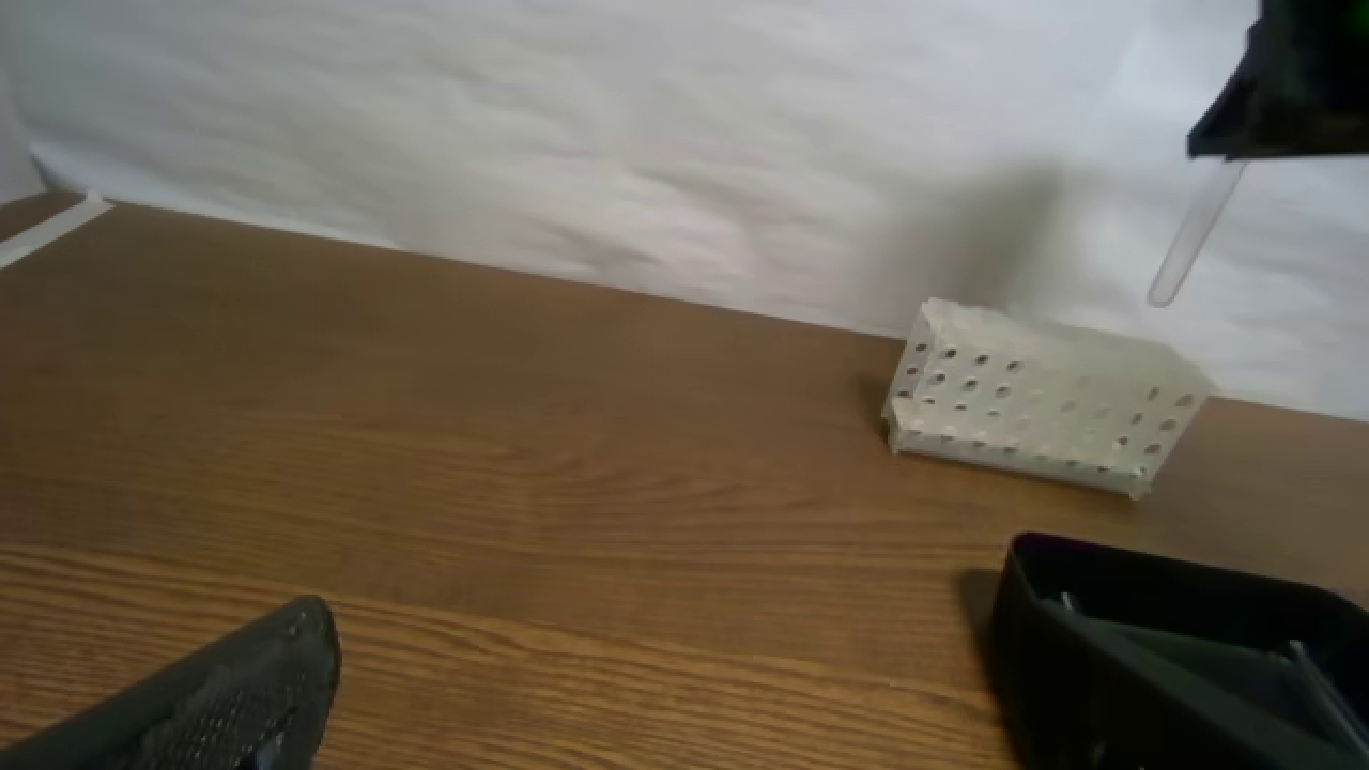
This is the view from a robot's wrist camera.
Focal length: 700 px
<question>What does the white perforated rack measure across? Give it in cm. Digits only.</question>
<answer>10.3</answer>
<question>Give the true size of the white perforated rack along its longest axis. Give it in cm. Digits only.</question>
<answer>19.3</answer>
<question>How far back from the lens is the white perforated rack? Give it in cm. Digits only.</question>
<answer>46.1</answer>
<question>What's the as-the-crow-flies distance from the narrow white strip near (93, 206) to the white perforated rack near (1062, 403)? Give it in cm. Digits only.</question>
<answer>81.7</answer>
